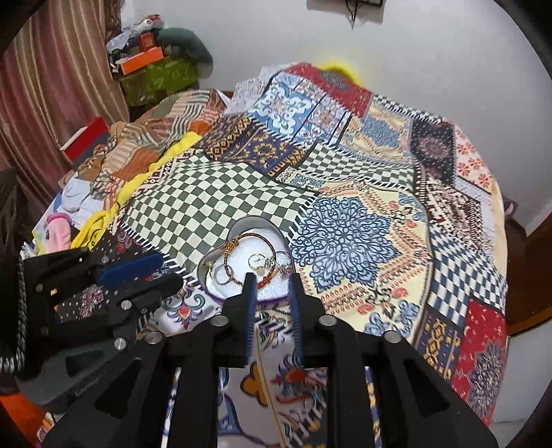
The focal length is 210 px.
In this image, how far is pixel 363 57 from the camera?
0.797m

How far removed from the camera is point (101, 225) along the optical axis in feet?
1.472

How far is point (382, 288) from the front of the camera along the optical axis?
18.6cm

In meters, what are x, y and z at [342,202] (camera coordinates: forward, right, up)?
(0.266, 0.096, 0.033)

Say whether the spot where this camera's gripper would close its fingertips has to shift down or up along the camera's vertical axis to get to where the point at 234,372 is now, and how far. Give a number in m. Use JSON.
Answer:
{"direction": "down", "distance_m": 0.084}

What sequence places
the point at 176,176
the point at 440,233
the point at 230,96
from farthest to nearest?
the point at 230,96, the point at 176,176, the point at 440,233

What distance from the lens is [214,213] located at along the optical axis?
272mm

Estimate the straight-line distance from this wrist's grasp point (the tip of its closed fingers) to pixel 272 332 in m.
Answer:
0.079

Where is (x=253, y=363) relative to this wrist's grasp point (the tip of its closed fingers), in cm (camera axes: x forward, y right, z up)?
(2.2, -1.4, -7.7)

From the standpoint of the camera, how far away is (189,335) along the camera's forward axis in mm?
70

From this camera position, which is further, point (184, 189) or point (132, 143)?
point (132, 143)

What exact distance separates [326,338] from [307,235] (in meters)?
0.181

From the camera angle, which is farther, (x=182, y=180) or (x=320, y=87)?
(x=320, y=87)

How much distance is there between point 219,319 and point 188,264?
0.173 m

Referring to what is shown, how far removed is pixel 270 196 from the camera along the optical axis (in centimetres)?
28.4

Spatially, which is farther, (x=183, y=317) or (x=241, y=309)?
(x=183, y=317)

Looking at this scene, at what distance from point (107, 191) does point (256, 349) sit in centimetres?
64.8

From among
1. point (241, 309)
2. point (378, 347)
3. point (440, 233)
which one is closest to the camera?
point (378, 347)

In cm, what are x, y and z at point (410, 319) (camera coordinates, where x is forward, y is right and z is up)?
(15.6, 13.4, -8.7)

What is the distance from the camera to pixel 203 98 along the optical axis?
776 mm

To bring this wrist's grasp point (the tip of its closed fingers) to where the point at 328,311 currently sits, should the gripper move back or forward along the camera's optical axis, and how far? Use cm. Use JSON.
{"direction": "forward", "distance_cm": 5.7}

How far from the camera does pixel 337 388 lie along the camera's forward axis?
4.5 centimetres

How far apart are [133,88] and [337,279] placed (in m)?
1.668

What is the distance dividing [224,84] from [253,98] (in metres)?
1.192

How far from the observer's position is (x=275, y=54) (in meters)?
0.989

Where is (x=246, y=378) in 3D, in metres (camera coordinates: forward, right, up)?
(0.141, -0.018, -0.123)

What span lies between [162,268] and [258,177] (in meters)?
0.193
